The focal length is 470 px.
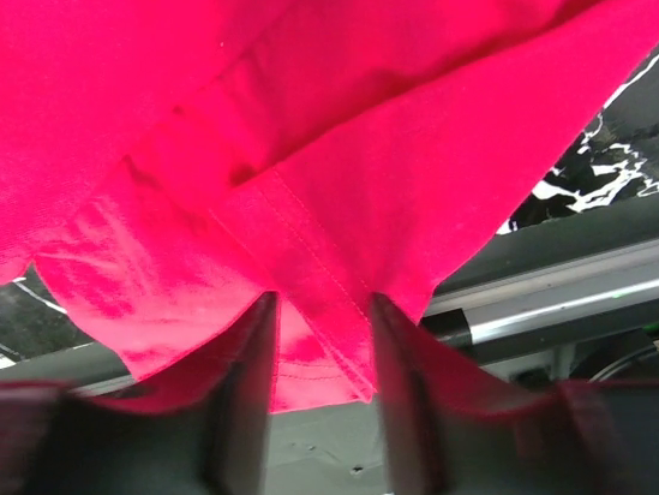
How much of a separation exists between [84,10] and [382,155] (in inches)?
2.97

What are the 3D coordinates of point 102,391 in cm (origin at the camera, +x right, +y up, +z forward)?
(-9.4, -5.9, 19.4)

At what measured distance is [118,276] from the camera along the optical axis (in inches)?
5.81

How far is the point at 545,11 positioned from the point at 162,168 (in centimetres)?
10.1

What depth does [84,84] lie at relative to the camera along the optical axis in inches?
4.31

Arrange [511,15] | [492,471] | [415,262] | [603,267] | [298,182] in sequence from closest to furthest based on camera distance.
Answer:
[492,471], [511,15], [298,182], [415,262], [603,267]

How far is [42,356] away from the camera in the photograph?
0.177 metres

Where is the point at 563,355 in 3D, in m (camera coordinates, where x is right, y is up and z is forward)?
(0.092, -0.042, 0.184)

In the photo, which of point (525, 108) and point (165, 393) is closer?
point (165, 393)

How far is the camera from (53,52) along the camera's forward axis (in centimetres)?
10.4

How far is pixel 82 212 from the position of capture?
0.133 m

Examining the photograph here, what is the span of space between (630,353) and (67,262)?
7.82 inches

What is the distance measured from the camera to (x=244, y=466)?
0.305 feet

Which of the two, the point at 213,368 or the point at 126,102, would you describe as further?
the point at 126,102

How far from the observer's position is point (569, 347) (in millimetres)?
182

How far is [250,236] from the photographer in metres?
0.136

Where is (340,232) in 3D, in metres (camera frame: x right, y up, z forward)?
(0.003, 0.004, 0.138)

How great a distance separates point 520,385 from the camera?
19.2 centimetres

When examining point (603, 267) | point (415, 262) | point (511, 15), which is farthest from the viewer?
point (603, 267)

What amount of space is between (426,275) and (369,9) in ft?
0.273

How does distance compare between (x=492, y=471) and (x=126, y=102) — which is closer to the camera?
(x=492, y=471)

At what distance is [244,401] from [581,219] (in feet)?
0.449

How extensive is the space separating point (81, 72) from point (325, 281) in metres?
0.086
